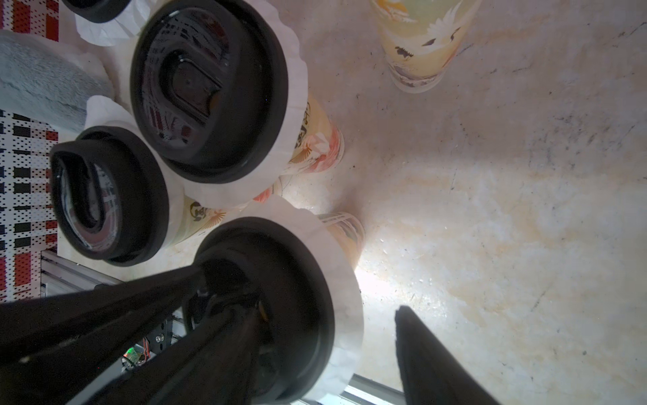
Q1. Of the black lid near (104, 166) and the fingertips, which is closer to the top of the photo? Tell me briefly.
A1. The black lid near (104, 166) is closer to the top edge than the fingertips.

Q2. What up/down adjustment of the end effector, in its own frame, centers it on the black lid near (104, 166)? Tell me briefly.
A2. Move 4.6 cm up.

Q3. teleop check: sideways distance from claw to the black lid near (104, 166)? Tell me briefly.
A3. Close to 12.8 cm left.

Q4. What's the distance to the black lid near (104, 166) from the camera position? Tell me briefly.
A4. 12.9 cm, roughly.

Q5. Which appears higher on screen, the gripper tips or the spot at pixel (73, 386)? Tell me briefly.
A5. In the picture, the gripper tips appear higher than the spot at pixel (73, 386).

